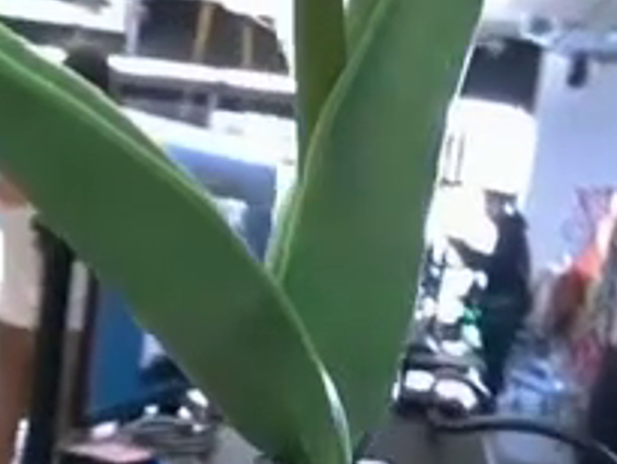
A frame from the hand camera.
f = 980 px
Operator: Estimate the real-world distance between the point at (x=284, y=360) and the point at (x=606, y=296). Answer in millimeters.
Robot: 5191 mm
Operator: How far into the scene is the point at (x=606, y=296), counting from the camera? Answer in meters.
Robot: 5.053 m
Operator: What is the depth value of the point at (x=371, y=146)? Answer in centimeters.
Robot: 10.4 cm
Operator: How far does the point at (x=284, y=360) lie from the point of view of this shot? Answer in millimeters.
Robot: 95 mm
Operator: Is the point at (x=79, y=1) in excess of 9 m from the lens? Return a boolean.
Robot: false
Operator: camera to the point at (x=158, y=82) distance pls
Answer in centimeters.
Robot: 552.7 cm
